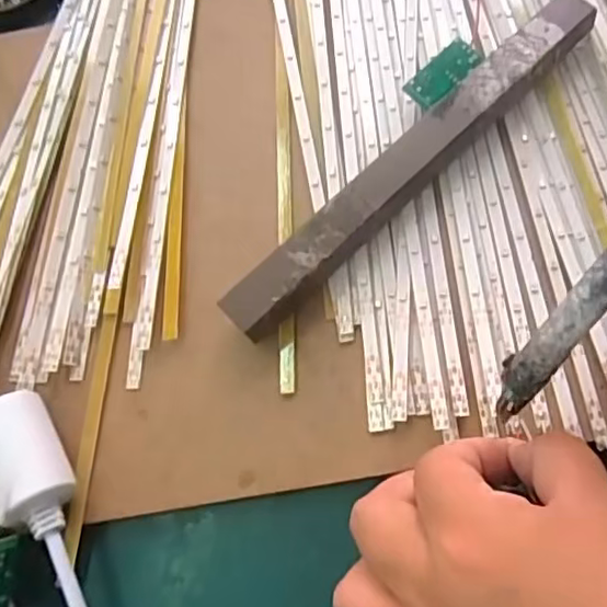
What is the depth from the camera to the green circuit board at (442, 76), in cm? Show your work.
Edges: (412, 101), (473, 46)
Actual size parallel to the image plane ≈ 3.9 cm
Apparent size = √((473 - 412)² + (101 - 46)²) = 82 px
Focal length ≈ 660 px
Depth = focal length × actual size / apparent size = 660 × 3.9 / 82 = 31.4 cm
